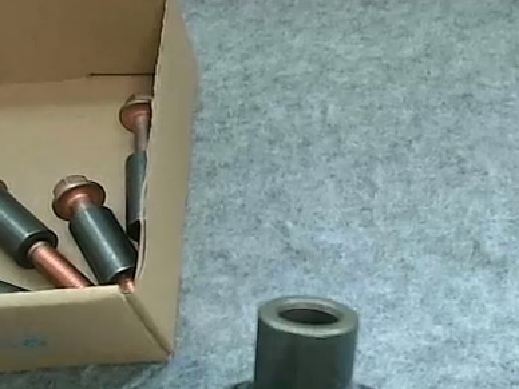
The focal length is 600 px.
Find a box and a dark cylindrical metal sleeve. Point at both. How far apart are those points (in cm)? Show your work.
Box: pixel (14, 70), depth: about 28.1 cm
Dark cylindrical metal sleeve: pixel (103, 242), depth: about 22.4 cm
Gap in the image plane: about 10.5 cm
Depth gap = 28.1 - 22.4 = 5.7 cm
Distance = sqrt(gap in the image plane^2 + depth gap^2) = sqrt(10.5^2 + 5.7^2) = 11.9 cm
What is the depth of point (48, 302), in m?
0.18
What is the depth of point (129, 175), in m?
0.24
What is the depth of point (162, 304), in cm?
20.6
